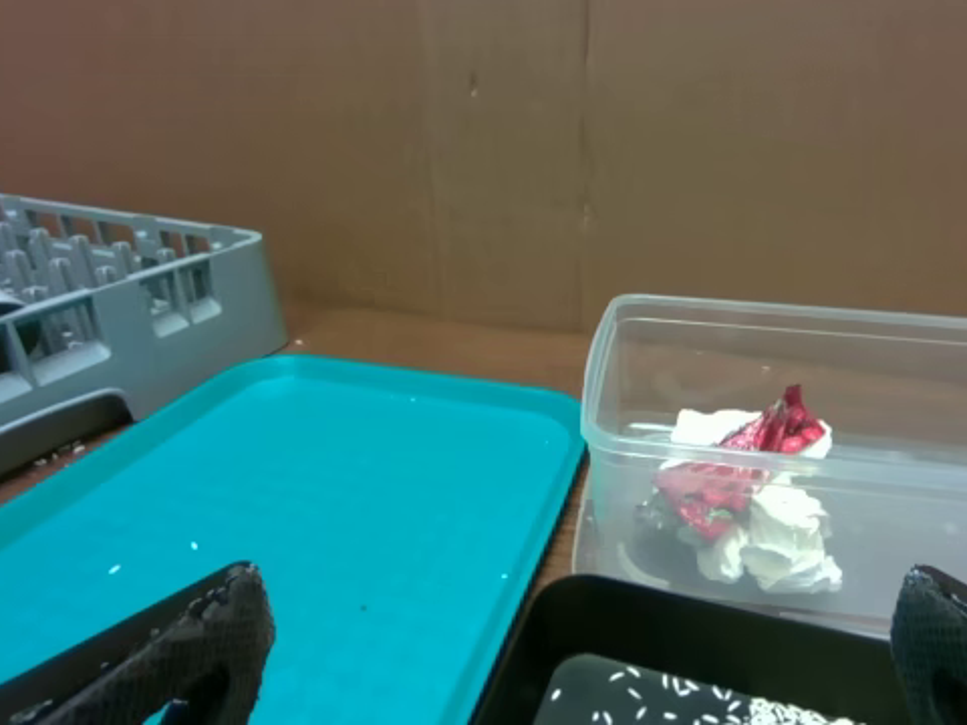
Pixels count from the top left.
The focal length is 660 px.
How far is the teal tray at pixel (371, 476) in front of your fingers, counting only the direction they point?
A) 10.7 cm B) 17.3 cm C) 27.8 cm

C

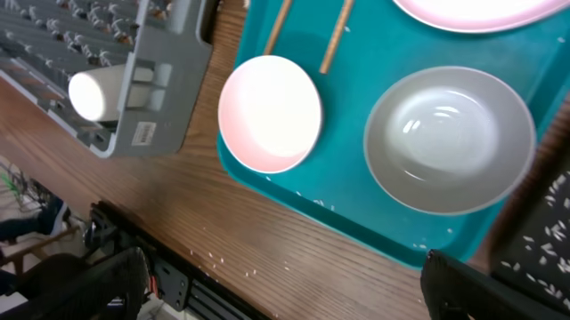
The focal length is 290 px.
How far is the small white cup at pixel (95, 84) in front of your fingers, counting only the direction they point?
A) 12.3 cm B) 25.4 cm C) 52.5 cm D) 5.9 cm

B

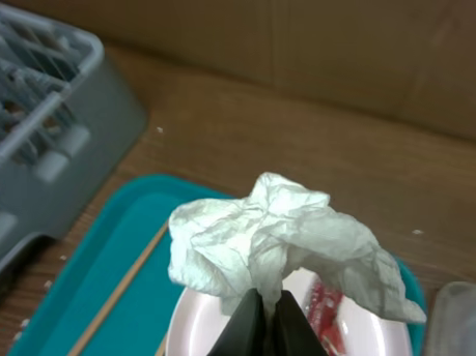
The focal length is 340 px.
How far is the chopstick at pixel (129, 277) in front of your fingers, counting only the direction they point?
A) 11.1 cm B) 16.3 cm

B

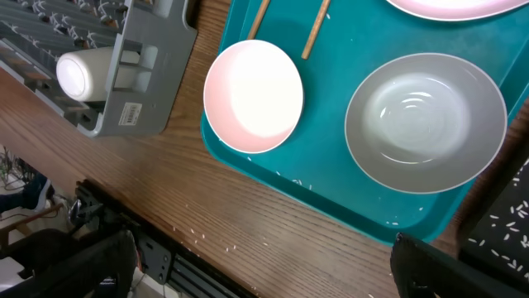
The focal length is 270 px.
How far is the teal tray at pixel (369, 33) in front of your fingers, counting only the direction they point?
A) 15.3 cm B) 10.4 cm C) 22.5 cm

C

